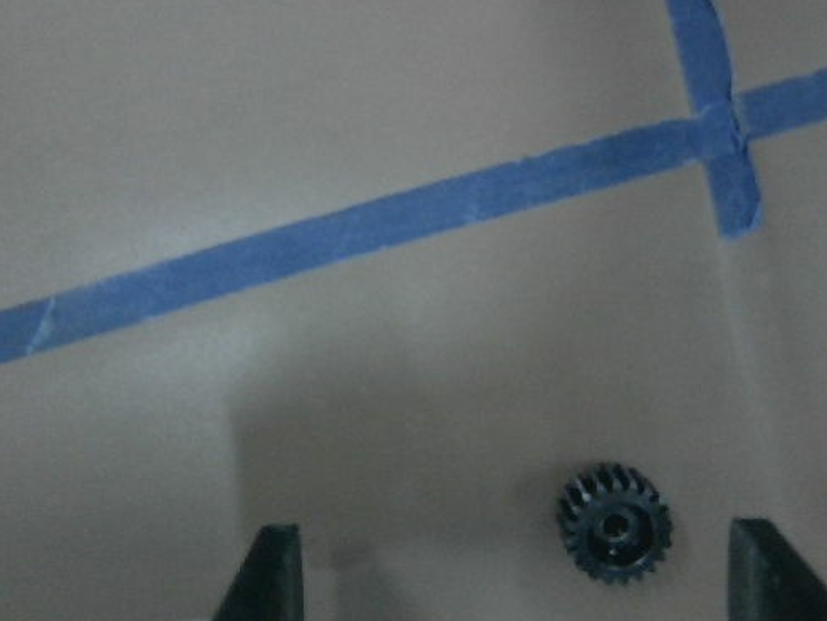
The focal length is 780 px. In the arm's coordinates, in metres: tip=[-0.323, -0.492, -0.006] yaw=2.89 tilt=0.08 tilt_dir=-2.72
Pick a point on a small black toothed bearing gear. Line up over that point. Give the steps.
Small black toothed bearing gear: pixel (616, 524)
Spot straight below the gripper: (509, 539)
Gap right in the image ≈ 0.022 m
Gap up in the image ≈ 0.004 m
Image right, in the arm's axes = (cos(yaw), sin(yaw)) = (cos(2.89), sin(2.89)) = (-0.969, 0.249)
Image up, in the arm's axes = (-sin(yaw), cos(yaw)) = (-0.249, -0.969)
Move = gap right × image right + gap up × image up = 0.022 × (-0.969, 0.249) + 0.004 × (-0.249, -0.969) = (-0.022, 0.002) m
New position = tip + move = (-0.323, -0.492) + (-0.022, 0.002) = (-0.345, -0.490) m
Length of the move = √((-0.022)² + 0.002²) = 0.022 m
Lined up before moving (within 0.02 m)? 0.022 ≥ 0.02, so no
